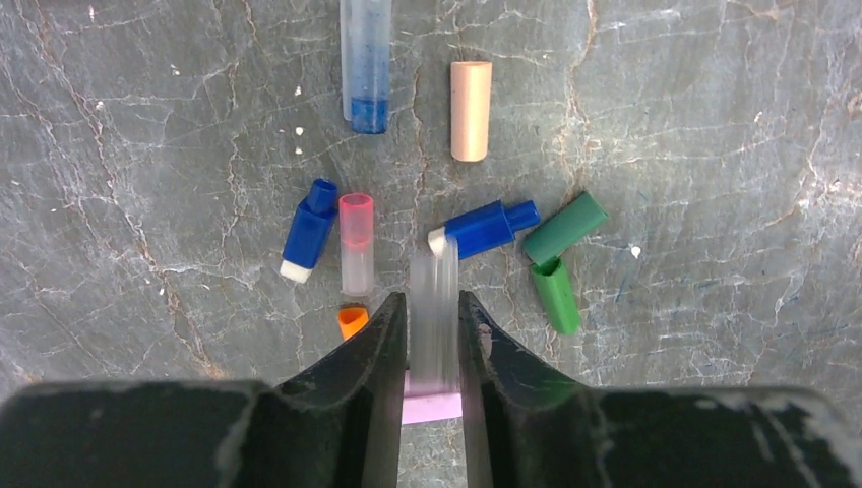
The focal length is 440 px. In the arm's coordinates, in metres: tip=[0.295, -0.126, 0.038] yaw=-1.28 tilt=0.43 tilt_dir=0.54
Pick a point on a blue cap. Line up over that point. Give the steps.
Blue cap: pixel (483, 229)
Going straight down, the gripper lands at: (439, 265)
Gap right in the picture ≈ 0.016 m
Gap up in the picture ≈ 0.019 m
Picture right, in the arm's axes = (cos(yaw), sin(yaw)) = (cos(-1.28), sin(-1.28)) = (0.287, -0.958)
Picture up, in the arm's axes = (-sin(yaw), cos(yaw)) = (0.958, 0.287)
Move = gap right × picture right + gap up × picture up = 0.016 × (0.287, -0.958) + 0.019 × (0.958, 0.287) = (0.023, -0.010) m
New position = tip + move = (0.295, -0.126) + (0.023, -0.010) = (0.318, -0.136) m
Length of the move = √(0.023² + (-0.010)²) = 0.025 m
Already lined up (within 0.02 m)? 0.025 ≥ 0.02, so no
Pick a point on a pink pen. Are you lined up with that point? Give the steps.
Pink pen: pixel (357, 202)
Going straight down, the gripper lands at: (439, 265)
Gap right in the picture ≈ -0.029 m
Gap up in the picture ≈ 0.026 m
Picture right, in the arm's axes = (cos(yaw), sin(yaw)) = (cos(-1.28), sin(-1.28)) = (0.287, -0.958)
Picture up, in the arm's axes = (-sin(yaw), cos(yaw)) = (0.958, 0.287)
Move = gap right × picture right + gap up × picture up = -0.029 × (0.287, -0.958) + 0.026 × (0.958, 0.287) = (0.017, 0.035) m
New position = tip + move = (0.295, -0.126) + (0.017, 0.035) = (0.312, -0.091) m
Length of the move = √(0.017² + 0.035²) = 0.039 m
Lined up (within 0.02 m)? 0.039 ≥ 0.02, so no
